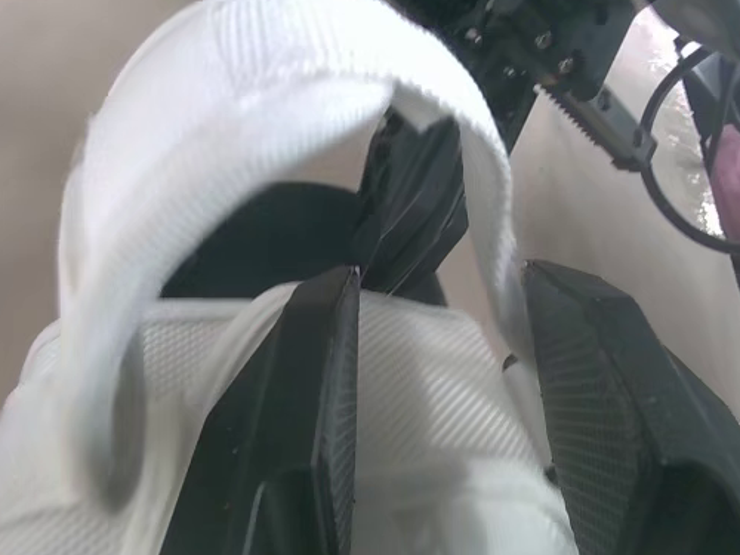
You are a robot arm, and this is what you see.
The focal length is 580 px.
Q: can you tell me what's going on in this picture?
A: a close-up of a white item with a looped band between two black gripper fingers, with more black robotic parts and a cable behind it.
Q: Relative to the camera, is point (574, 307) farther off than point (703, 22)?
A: No
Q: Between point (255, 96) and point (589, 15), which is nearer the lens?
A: Point (255, 96)
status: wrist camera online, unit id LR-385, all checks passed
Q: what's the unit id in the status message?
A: LR-385
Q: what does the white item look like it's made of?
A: textured woven or mesh fabric
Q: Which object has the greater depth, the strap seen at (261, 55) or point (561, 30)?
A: Point (561, 30)
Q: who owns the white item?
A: can't tell from the photo
